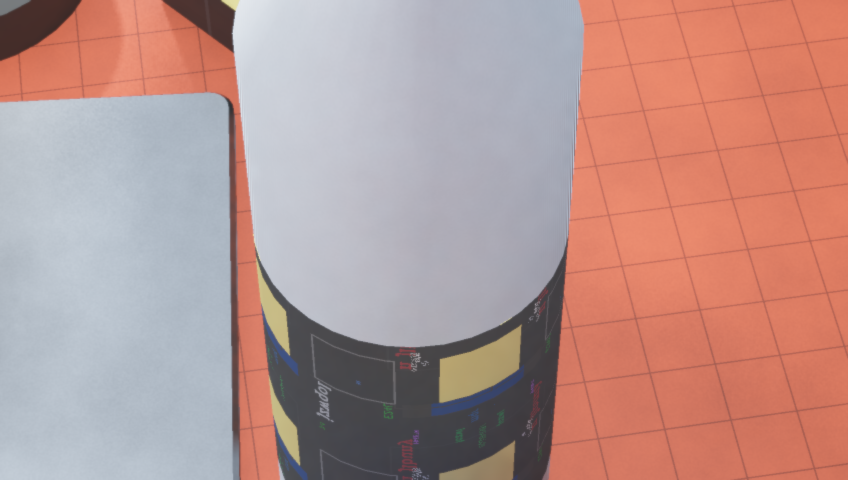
Depth of point column 120, row 241 from the viewer in m? Answer in JSON. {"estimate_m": 0.801}
Distance between point column 57, row 5 and point column 591, row 3 please
[m] Answer in JSON. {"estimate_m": 0.207}
Give the depth of point column 19, row 212 relative to the camera. [m] Answer in JSON. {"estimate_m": 0.809}
what is distance between point column 19, row 212 and point column 266, row 413
[m] Answer in JSON. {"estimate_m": 0.119}
How far does point column 57, row 5 lie from the point of view of this shot in m? Answer in JSON. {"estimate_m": 0.870}
Along the viewing direction, how far away is point column 504, row 319 in m? Answer in JSON. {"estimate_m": 0.607}
